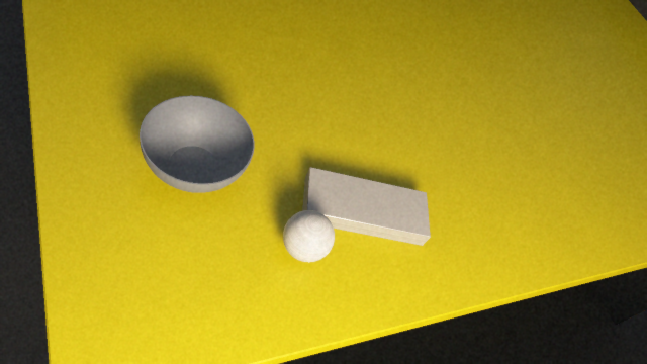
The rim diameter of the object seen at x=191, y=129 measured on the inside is 14cm.
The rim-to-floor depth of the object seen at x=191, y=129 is 6cm.
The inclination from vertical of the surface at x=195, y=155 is 90°.
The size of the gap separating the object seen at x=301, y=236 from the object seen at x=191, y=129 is 9cm.
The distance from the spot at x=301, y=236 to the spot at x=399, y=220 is 17cm.
